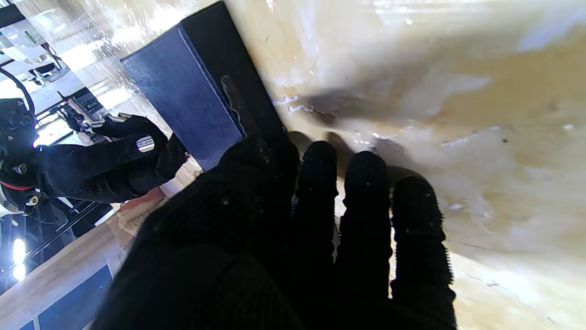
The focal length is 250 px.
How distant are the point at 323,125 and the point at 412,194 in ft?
0.172

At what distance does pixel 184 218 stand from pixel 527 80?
0.310ft

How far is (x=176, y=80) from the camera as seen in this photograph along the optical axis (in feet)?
0.465

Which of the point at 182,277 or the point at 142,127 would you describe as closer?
the point at 182,277

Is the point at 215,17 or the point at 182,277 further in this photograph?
the point at 215,17

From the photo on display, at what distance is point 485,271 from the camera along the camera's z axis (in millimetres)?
120

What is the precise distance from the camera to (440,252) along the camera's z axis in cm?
10.7

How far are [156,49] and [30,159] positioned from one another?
222mm

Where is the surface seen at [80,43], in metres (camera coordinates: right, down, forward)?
(-0.323, -0.193, 0.379)

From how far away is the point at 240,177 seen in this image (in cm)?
8.2

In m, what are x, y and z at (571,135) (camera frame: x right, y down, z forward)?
(0.073, -0.009, 0.063)

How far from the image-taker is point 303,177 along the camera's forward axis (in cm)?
12.8

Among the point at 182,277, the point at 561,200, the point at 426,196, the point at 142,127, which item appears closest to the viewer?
the point at 182,277

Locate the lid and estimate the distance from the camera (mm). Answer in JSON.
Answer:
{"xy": [184, 92], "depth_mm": 146}

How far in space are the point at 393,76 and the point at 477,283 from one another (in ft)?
0.390

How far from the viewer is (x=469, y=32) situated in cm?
6.3

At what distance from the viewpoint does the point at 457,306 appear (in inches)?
6.24

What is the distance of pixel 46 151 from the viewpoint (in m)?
0.240
